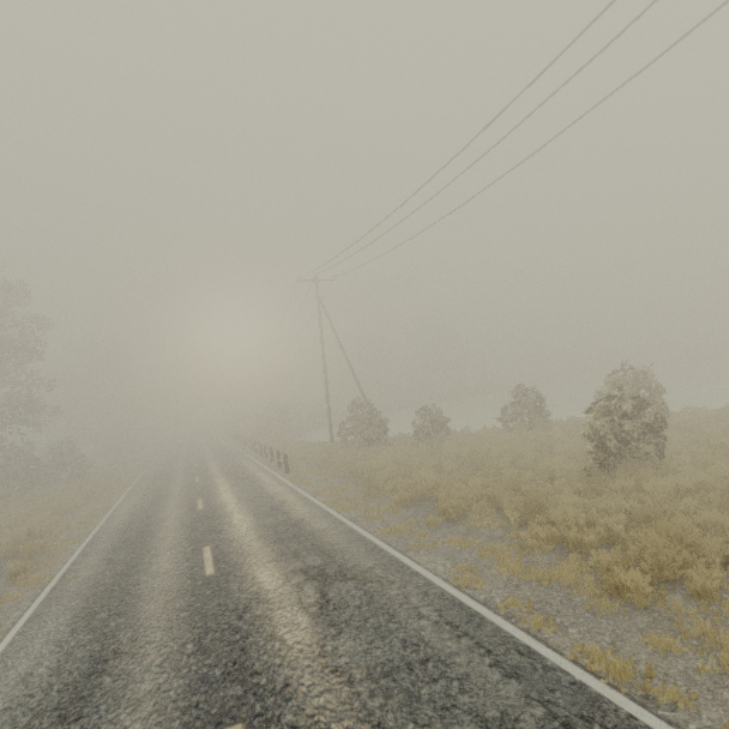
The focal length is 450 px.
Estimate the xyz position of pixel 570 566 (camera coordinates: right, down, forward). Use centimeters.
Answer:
(360, 351, 806)

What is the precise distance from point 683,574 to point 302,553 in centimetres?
722

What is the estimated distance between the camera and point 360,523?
1264cm

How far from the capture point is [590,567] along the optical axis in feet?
26.4

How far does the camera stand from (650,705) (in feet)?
15.8

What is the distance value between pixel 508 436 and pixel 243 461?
1697cm

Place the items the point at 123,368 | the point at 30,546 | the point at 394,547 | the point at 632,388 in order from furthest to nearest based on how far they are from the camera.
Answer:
the point at 123,368 → the point at 632,388 → the point at 30,546 → the point at 394,547

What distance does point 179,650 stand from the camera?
6.99 metres

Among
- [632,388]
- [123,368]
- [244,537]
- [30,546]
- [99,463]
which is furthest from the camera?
[123,368]

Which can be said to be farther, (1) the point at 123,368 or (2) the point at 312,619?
(1) the point at 123,368

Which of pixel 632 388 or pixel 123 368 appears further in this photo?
pixel 123 368

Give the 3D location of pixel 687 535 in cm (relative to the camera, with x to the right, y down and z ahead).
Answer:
(591, 312, 841)

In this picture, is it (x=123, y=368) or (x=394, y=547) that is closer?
(x=394, y=547)

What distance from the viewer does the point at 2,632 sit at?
30.9 ft

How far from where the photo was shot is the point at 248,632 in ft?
23.6

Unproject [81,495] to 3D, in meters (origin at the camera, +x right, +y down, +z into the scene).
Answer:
(-16.15, 7.46, 26.17)

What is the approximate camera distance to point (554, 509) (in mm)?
9559

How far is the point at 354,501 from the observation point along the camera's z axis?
607 inches
